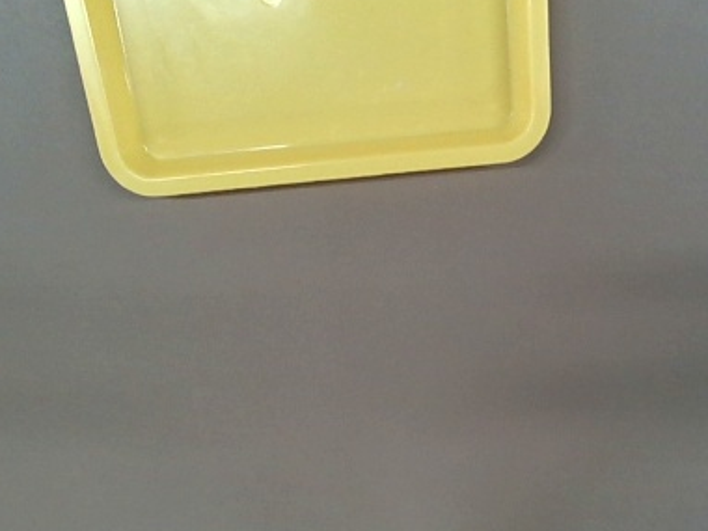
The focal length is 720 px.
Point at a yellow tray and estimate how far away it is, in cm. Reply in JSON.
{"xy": [272, 38], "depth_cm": 53.0}
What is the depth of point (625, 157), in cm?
56.5
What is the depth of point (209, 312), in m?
0.604
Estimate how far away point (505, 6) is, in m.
0.525
